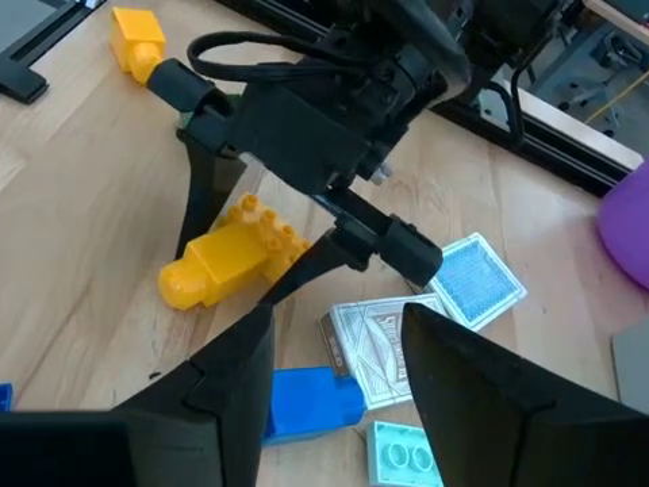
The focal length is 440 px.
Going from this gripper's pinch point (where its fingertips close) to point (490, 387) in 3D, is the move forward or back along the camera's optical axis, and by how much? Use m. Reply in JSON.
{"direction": "back", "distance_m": 0.042}

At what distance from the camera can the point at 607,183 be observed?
0.556 meters

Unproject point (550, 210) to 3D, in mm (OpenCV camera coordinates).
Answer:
(249, -37, 501)

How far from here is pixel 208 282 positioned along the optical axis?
0.237 meters

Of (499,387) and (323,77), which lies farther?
(323,77)

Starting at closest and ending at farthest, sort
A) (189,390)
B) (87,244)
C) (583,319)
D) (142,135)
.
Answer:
(189,390) < (87,244) < (142,135) < (583,319)

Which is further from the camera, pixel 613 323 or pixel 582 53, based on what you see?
pixel 582 53

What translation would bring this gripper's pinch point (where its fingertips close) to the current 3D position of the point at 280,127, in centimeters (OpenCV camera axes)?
(-2.1, -6.5, 6.3)

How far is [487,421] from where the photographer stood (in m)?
0.068

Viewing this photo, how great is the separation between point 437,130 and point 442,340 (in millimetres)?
444

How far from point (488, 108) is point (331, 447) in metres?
0.430

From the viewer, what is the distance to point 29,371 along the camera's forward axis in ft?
0.645

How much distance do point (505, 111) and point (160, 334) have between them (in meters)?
0.472

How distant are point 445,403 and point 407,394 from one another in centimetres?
19.1

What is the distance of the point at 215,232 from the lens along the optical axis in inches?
9.89

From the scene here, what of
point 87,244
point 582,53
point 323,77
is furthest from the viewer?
point 582,53

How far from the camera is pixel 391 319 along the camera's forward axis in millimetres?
286

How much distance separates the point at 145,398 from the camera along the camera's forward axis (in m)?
0.060

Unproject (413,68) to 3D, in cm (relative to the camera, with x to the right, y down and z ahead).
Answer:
(3.8, -7.6, 19.3)

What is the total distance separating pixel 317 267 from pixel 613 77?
3397 mm

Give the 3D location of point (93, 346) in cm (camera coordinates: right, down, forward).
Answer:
(-11.8, 5.3, 21.6)

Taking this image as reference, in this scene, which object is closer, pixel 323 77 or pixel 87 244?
pixel 323 77

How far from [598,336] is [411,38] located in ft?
1.168

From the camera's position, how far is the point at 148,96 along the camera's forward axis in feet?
1.080

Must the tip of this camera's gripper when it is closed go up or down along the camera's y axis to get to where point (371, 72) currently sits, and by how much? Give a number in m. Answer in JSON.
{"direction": "up", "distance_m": 0.093}

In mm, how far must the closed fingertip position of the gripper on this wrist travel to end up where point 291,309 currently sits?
175

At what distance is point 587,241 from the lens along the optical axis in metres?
0.497
